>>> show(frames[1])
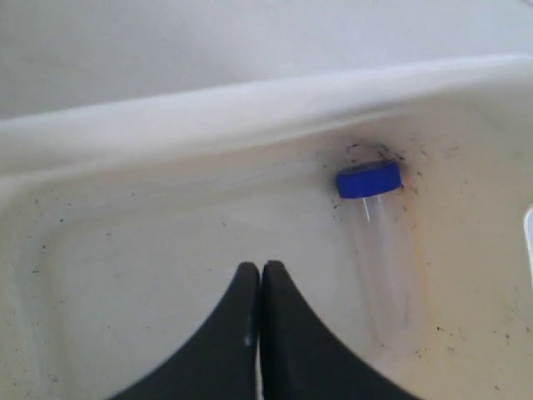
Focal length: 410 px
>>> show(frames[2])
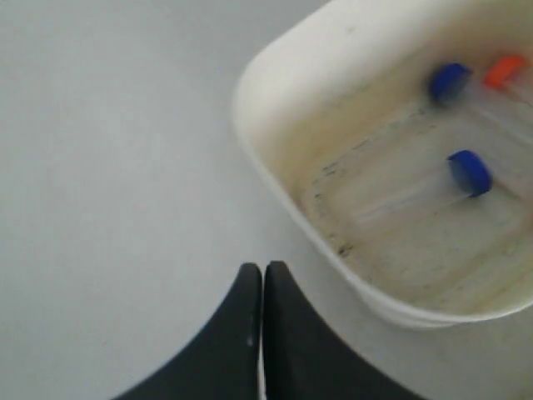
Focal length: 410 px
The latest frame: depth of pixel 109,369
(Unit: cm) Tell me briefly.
The z-distance from the camera to pixel 109,369 is 32.0 cm.
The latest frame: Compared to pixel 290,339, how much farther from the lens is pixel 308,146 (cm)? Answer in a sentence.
Pixel 308,146 sits deeper in the scene than pixel 290,339, by 25.2 cm.
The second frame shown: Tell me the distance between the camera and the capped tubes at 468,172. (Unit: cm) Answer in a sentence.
The capped tubes at 468,172 lie at roughly 31.1 cm from the camera.
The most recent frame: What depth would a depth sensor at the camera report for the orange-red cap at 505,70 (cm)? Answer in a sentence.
The orange-red cap at 505,70 has a depth from the camera of 34.2 cm.
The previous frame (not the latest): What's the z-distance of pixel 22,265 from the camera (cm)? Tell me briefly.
Pixel 22,265 appears at a camera distance of 21.2 cm.
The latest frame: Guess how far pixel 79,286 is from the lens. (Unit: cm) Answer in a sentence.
Relative to the camera, pixel 79,286 sits at a depth of 35.5 cm.
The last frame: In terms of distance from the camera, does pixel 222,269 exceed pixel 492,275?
Yes
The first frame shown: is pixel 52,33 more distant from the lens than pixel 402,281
No
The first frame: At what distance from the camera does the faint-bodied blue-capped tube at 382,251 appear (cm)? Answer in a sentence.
The camera is separated from the faint-bodied blue-capped tube at 382,251 by 24.1 cm.
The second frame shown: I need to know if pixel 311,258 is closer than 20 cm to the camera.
No
